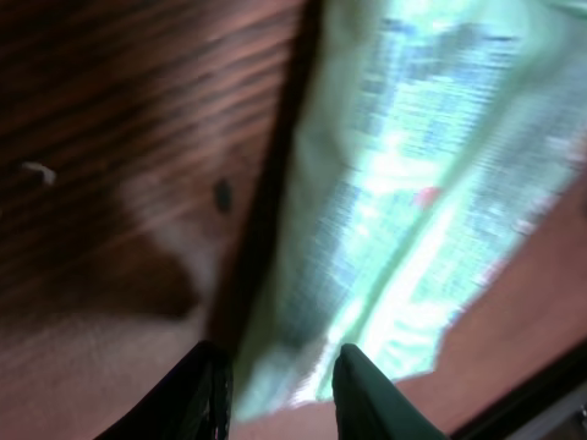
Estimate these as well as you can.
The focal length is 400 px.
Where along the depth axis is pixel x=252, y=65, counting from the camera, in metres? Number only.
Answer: 0.07
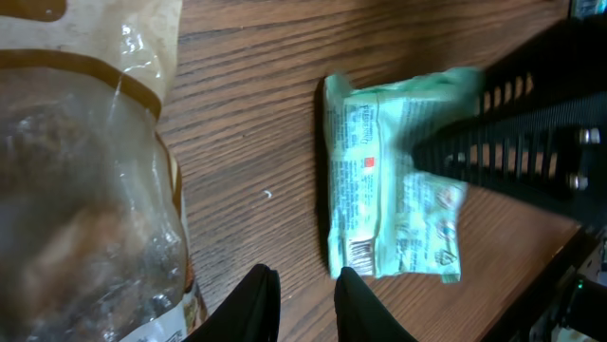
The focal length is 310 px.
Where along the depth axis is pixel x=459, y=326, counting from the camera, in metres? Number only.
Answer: 0.30
